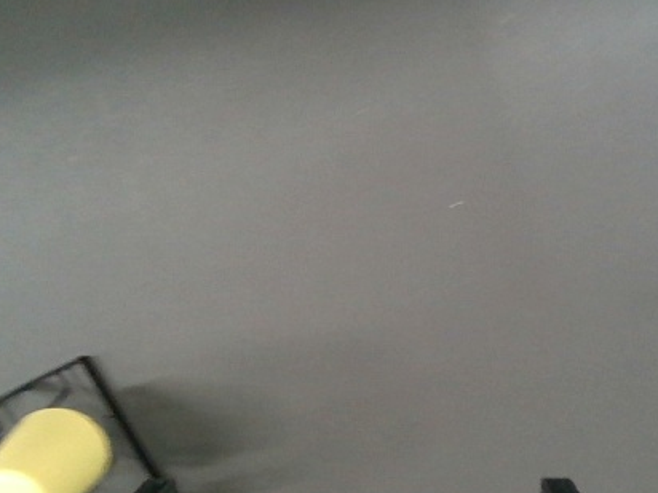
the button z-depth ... button not found
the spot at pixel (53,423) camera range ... 48 centimetres
